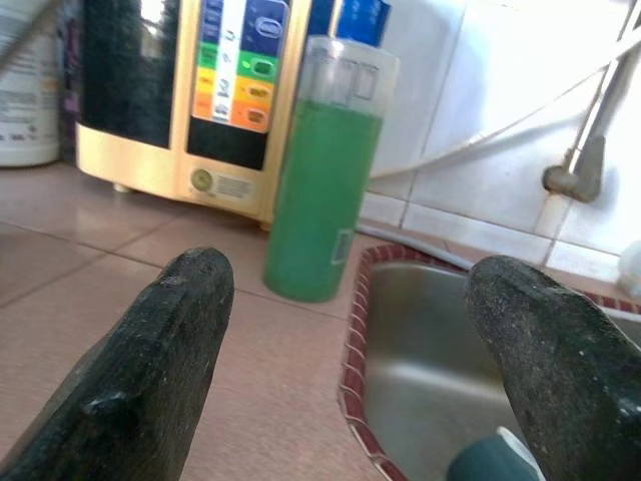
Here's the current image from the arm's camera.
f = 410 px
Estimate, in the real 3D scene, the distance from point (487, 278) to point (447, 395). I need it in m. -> roughly 0.429 m
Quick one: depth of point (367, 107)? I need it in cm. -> Its depth is about 25.1 cm.
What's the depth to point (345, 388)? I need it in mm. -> The depth is 214 mm.
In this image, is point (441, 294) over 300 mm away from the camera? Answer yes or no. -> yes
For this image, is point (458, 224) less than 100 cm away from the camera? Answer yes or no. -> yes
